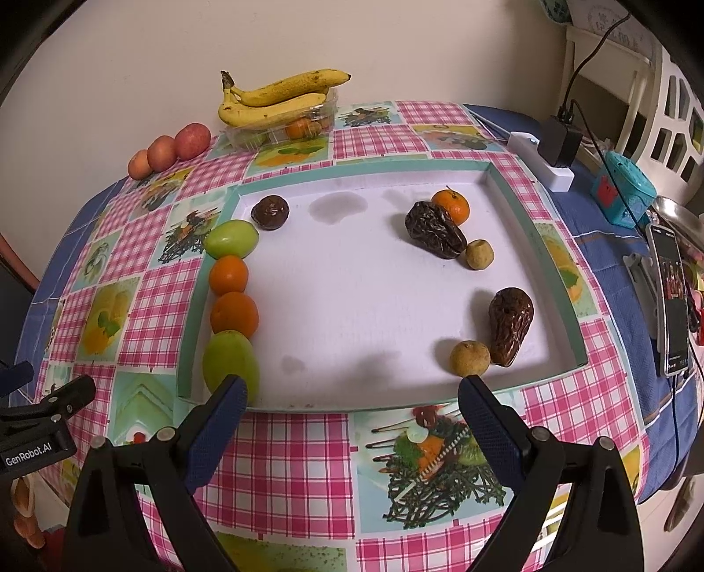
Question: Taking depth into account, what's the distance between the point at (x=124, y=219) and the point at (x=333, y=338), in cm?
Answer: That's roughly 43.4 cm.

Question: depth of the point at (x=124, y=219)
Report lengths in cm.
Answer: 32.5 cm or so.

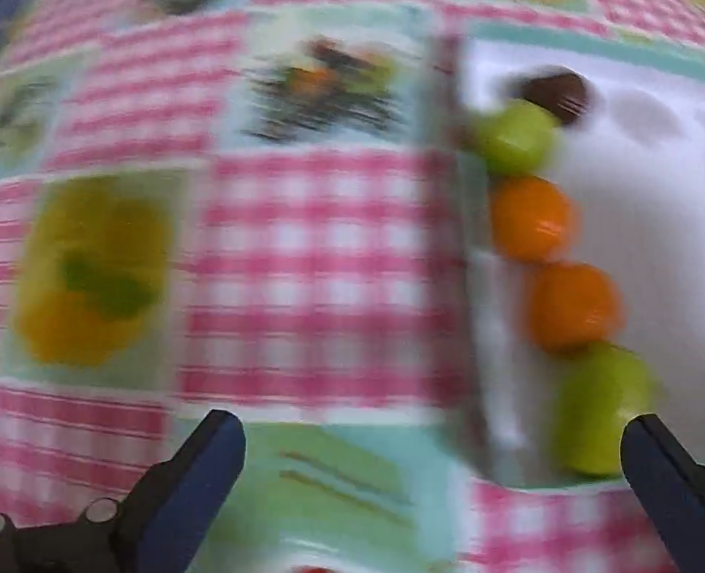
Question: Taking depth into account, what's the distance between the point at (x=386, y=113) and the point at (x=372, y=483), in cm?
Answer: That's roughly 17.2 cm.

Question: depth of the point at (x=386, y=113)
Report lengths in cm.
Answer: 21.9 cm or so.

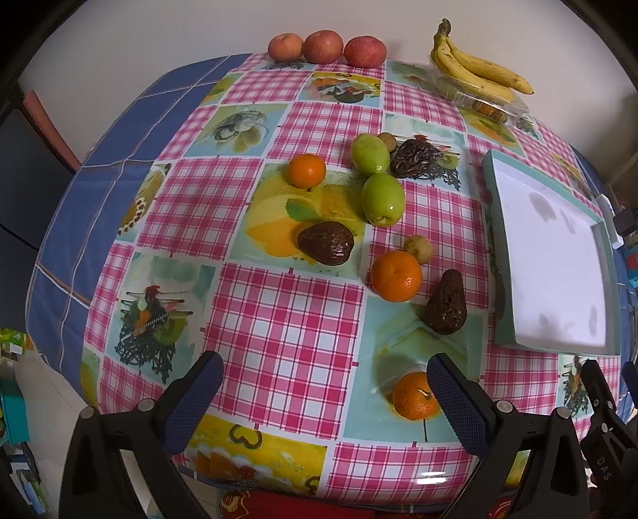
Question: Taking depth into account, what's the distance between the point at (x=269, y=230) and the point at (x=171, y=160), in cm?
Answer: That's roughly 18.2 cm.

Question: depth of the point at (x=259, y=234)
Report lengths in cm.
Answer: 20.2 cm or so.

